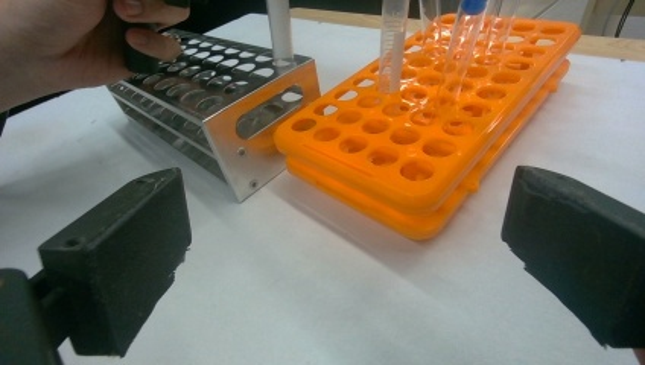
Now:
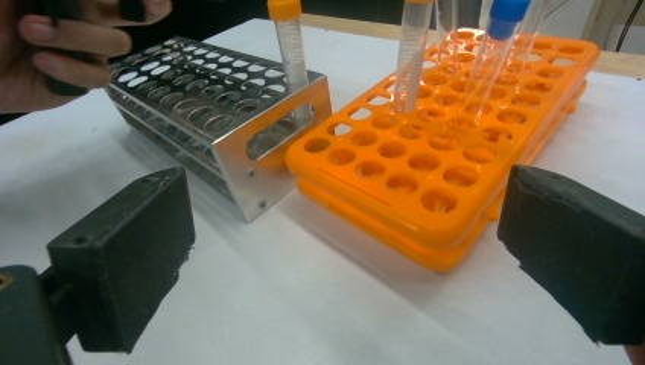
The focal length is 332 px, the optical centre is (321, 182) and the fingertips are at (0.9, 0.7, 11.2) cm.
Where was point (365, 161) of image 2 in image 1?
[349, 137]
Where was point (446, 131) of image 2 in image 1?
[427, 108]
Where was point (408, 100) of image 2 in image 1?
[392, 82]
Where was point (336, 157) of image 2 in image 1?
[322, 134]
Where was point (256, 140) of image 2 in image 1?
[246, 120]
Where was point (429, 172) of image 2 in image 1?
[409, 145]
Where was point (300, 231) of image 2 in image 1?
[289, 209]
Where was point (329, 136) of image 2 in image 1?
[316, 116]
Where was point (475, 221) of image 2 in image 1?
[451, 189]
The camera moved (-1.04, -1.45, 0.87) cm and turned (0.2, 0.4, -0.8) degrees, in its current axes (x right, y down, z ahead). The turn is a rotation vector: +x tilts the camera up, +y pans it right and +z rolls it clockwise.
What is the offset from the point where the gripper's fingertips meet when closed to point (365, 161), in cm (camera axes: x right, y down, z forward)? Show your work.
In image 1: (349, 137)
Lens distortion: small
Corrected for the turn = (349, 137) rotated by (-0.2, -0.4, 0.8) degrees = (347, 139)
Parallax in y = 139 - 161 = -22 px
Pixels from centre = 139 - 182 = -43 px
Depth = (focal length × move down - pixels from centre × move ahead) / parallax = (332 × (-1.45) - (-43) × 0.87) / (-22) = (-481.4 - (-37.41)) / (-22) = -443.99 / (-22) = 20.2 cm
Right of the camera = (x - centre x) × depth / focal length = (365 - 321) × 20.2 / 332 = 2.7 cm
Down from the camera = (y - centre y) × depth / focal length = (161 - 182) × 20.2 / 332 = -1.3 cm
From the fingertips = (right, down, depth) - fingertips = (2.7, -1.3, 20.2) - (0.9, 0.7, 11.2) = (1.8, -2.0, 9.0) cm
Between the fingers? no
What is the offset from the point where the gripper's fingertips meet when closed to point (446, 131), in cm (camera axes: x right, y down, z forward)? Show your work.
In image 1: (427, 108)
Lens distortion: small
Corrected for the turn = (427, 108) rotated by (-0.2, -0.4, 0.8) degrees = (425, 111)
Parallax in x = 425 - 446 = -21 px
Pixels from centre = 425 - 321 = 104 px
Depth = (focal length × move right - pixels from centre × move ahead) / parallax = (332 × (-1.04) - 104 × 0.87) / (-21) = (-345.28 - 90.48) / (-21) = -435.76 / (-21) = 20.8 cm
Right of the camera = (x - centre x) × depth / focal length = (446 - 321) × 20.8 / 332 = 7.8 cm
Down from the camera = (y - centre y) × depth / focal length = (131 - 182) × 20.8 / 332 = -3.2 cm
From the fingertips = (right, down, depth) - fingertips = (7.8, -3.2, 20.8) - (0.9, 0.7, 11.2) = (6.9, -3.9, 9.6) cm
Between the fingers? no
